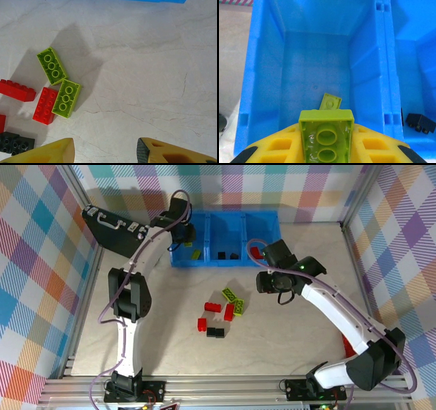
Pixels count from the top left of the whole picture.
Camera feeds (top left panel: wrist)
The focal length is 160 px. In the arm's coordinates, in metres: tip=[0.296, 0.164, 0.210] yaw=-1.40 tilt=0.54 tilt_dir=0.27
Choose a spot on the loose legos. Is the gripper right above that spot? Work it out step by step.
Loose legos: at (66, 98)
Where the gripper would land: (112, 114)
Gap right in the image ≈ -0.083 m
Gap up in the image ≈ 0.032 m
Image right, in the arm's axes = (cos(yaw), sin(yaw)) = (cos(-1.40), sin(-1.40)) = (0.170, -0.985)
Image up, in the arm's axes = (-sin(yaw), cos(yaw)) = (0.985, 0.170)
Move = gap right × image right + gap up × image up = -0.083 × (0.170, -0.985) + 0.032 × (0.985, 0.170) = (0.017, 0.087) m
Goal = tip + move = (0.296, 0.164) + (0.017, 0.087) = (0.313, 0.251) m
Distance to move = √(0.017² + 0.087²) = 0.089 m
Lined up (within 0.02 m)? 0.089 ≥ 0.02, so no
